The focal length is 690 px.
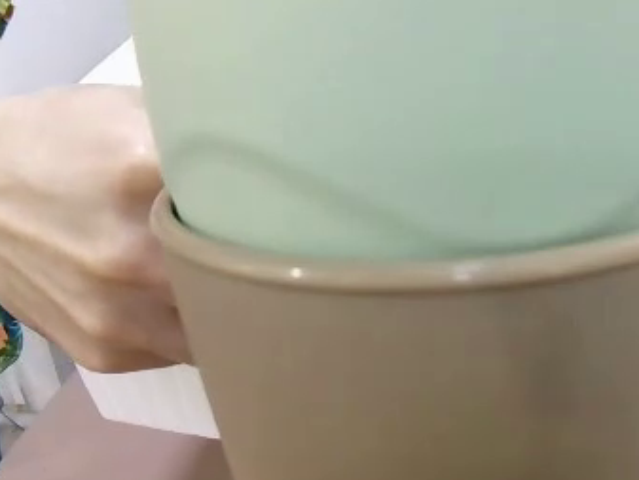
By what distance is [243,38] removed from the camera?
62 mm

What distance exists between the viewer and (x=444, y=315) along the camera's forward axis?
6.2cm

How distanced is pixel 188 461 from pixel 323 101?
45.8 centimetres

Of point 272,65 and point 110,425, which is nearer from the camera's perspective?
point 272,65

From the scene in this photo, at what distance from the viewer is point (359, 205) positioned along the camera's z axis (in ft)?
0.211

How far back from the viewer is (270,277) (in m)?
0.067

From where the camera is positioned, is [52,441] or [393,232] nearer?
[393,232]

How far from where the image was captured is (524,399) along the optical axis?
0.214 feet

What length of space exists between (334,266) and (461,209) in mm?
13

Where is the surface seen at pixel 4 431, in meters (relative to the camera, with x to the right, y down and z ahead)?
(-1.064, 0.625, 2.078)

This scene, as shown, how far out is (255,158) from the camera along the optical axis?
67mm

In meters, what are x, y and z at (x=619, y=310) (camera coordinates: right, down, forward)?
(0.029, 0.007, 0.062)

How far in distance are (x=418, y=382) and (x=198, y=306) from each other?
0.088 ft

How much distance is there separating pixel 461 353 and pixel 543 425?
13 millimetres

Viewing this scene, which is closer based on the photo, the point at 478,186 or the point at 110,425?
the point at 478,186

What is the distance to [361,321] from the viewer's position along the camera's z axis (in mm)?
64

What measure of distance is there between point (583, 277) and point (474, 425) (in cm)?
1.9

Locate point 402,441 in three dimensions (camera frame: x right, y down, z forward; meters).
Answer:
(0.008, 0.021, 0.069)

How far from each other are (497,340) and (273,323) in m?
0.022

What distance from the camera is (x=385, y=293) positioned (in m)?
0.062

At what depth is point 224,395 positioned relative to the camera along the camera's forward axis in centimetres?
8.2
